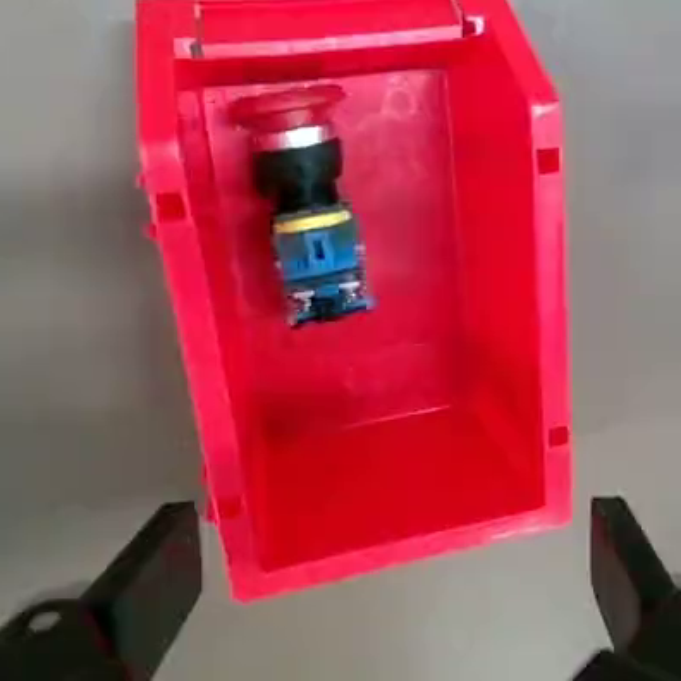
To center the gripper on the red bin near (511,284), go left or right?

Going by the photo, right.

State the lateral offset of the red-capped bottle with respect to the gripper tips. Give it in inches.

1.4in left, roughly.

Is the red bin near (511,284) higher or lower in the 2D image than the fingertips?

The red bin near (511,284) is higher in the 2D image.

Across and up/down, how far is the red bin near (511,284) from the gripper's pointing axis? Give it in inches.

Go 1.3in right and 1.7in up.

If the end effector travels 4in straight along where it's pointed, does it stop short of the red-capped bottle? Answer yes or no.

No

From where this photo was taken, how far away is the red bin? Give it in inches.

The depth is 8.5in.

